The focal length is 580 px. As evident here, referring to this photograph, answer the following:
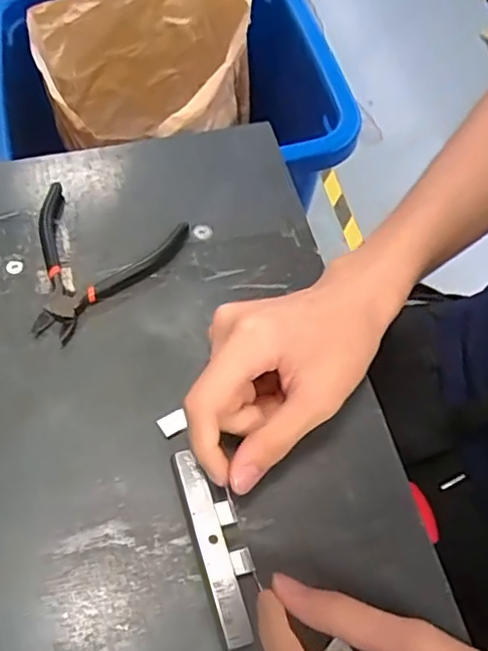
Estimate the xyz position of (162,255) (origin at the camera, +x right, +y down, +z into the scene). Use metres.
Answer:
(-0.057, -0.047, 0.388)

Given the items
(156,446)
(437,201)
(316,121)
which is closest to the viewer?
(156,446)

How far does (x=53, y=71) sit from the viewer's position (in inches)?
35.05

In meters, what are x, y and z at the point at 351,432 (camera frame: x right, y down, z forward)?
(0.059, 0.062, 0.338)

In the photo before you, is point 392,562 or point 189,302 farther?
point 189,302

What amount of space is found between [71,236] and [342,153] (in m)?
0.433

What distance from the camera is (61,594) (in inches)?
10.91

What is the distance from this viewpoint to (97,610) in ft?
0.902

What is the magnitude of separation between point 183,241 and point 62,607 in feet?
0.787

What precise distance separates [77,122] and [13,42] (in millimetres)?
351

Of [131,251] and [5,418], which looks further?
[131,251]

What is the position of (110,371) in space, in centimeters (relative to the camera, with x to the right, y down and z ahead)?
(-8.3, 2.8, 34.6)

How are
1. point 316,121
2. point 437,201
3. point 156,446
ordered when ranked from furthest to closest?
point 316,121 > point 437,201 > point 156,446

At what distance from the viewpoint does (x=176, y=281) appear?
0.386 meters

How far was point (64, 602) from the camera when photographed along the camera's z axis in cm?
27.5

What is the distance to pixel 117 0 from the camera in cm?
89.4

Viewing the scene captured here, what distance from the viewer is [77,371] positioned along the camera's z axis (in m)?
0.343

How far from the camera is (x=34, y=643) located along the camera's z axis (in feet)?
0.868

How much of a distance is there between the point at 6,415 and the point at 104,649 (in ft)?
0.458

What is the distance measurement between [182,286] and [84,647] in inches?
8.66

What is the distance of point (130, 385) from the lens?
0.340 meters

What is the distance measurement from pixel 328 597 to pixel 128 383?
161mm

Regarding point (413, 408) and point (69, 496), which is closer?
point (69, 496)
